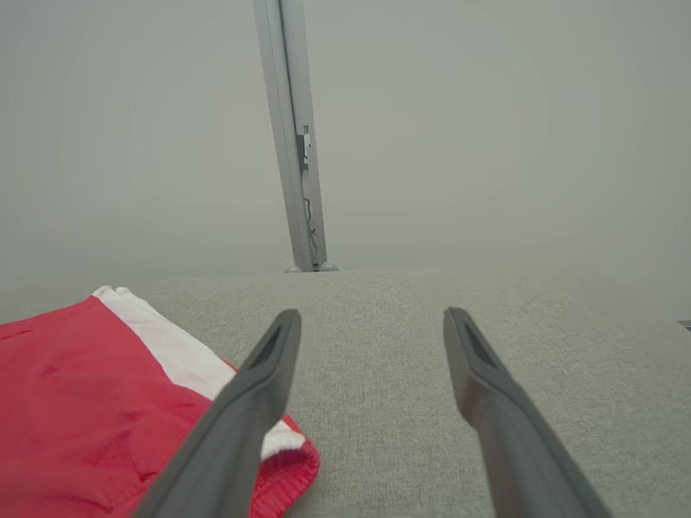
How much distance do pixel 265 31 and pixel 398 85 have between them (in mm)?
222

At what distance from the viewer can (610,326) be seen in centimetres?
29.7

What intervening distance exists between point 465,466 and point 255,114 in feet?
1.992

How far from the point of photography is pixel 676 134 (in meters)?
0.592

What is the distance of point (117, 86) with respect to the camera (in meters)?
0.610

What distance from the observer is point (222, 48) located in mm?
586

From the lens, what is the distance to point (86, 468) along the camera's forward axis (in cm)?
15.0

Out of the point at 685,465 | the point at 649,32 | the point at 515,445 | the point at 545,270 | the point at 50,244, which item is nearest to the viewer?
the point at 515,445

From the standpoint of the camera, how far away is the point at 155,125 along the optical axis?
2.078 ft

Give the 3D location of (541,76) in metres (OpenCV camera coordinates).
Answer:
(0.322, -0.301, 0.579)

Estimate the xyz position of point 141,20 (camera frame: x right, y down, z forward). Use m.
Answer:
(-0.311, -0.364, 0.573)

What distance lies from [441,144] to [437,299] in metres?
0.382

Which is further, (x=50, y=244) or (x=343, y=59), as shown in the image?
(x=50, y=244)

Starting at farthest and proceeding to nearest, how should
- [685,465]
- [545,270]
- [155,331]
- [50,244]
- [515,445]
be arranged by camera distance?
1. [50,244]
2. [545,270]
3. [155,331]
4. [685,465]
5. [515,445]

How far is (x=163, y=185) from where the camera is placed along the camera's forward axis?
26.50 inches

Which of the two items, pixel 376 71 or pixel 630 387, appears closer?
pixel 630 387

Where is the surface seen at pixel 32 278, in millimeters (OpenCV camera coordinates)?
(-649, 40, 752)

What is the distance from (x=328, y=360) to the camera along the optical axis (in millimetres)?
267

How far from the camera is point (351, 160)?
0.652 metres

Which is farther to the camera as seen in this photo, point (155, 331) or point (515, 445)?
point (155, 331)

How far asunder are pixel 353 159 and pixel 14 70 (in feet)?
1.871

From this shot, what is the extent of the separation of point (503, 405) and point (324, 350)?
22.0 centimetres

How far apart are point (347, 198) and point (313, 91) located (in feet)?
0.607
